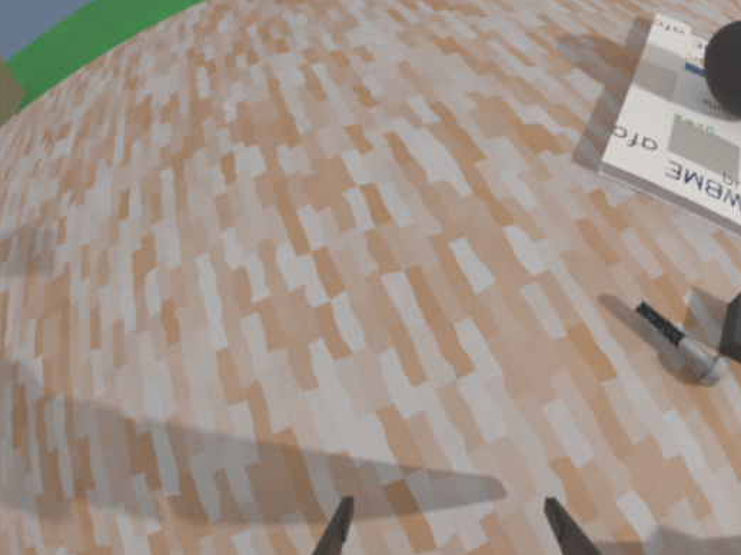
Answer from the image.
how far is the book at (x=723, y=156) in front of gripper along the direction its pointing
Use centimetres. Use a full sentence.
Ignoring sideways offset, the book at (x=723, y=156) is ahead of the fingertips along the gripper's axis by 8.5 cm.
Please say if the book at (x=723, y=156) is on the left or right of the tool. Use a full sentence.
For alignment with the book at (x=723, y=156), the direction of travel is right.
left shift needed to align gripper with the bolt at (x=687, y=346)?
No
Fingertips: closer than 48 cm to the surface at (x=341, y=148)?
Yes
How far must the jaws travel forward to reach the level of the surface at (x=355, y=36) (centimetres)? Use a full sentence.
The surface at (x=355, y=36) lies ahead of the gripper tips, along the gripper axis, by 18.8 cm.
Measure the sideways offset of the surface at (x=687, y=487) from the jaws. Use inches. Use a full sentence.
Relative to the jaws, the side-to-side position of the surface at (x=687, y=487) is 3.8 in right.
